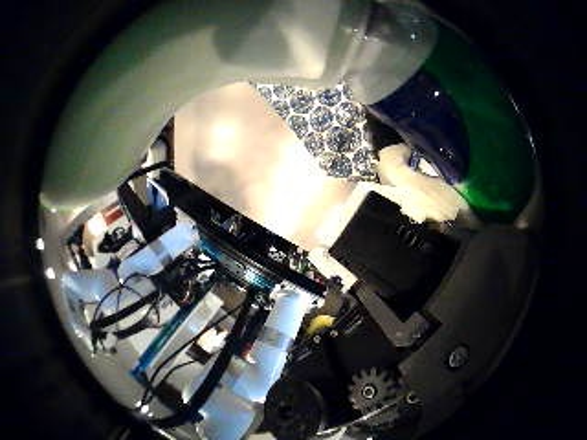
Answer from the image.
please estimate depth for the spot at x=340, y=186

About 0.252 metres.

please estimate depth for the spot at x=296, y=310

About 0.344 metres.

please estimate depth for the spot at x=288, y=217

About 0.329 metres.

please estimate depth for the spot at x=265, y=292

About 0.469 metres.

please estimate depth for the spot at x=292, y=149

About 0.249 metres.

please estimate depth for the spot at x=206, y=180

About 0.374 metres.

